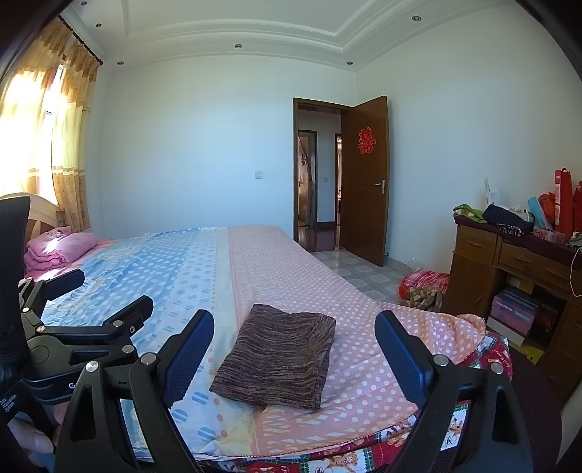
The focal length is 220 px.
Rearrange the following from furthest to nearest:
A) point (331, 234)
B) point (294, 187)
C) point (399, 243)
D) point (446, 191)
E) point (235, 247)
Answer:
point (331, 234)
point (294, 187)
point (399, 243)
point (446, 191)
point (235, 247)

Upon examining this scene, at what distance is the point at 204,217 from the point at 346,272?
1.698m

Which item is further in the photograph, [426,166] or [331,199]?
[331,199]

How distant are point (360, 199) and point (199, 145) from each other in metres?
2.035

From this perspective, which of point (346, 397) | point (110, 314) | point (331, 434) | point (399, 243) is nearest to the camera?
point (331, 434)

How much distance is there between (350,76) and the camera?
2.391m

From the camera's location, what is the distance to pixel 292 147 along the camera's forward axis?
249.5 cm

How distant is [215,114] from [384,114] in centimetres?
189.6

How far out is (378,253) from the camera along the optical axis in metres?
2.473

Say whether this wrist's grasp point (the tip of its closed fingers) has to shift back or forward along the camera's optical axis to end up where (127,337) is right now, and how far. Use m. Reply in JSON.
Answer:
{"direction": "back", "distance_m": 0.025}

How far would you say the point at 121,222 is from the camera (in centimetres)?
206.1

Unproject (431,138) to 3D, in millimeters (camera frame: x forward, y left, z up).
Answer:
(1559, -1259, 1022)

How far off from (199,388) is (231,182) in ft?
7.785

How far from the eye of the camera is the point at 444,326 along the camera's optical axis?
40.8 centimetres

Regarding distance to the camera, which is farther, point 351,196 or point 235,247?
point 351,196

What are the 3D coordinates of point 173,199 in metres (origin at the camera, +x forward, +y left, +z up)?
(2.228, 1.351, 0.571)

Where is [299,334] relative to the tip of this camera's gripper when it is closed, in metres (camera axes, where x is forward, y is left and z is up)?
(0.304, -0.013, -0.135)

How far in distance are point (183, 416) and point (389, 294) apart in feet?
6.049

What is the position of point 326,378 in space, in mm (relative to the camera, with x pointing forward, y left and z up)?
(341, -58, -224)

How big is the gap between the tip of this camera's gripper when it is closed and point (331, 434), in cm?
24.9

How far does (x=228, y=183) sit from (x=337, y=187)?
2.732 metres

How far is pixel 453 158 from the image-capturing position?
1.388 metres

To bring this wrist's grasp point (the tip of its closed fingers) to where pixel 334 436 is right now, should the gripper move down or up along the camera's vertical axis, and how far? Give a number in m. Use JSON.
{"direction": "down", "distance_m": 0.222}

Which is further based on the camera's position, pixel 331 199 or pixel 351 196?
pixel 331 199

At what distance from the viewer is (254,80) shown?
211.4cm

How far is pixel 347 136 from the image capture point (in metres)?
2.681

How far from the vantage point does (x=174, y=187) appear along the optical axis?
2.196 meters
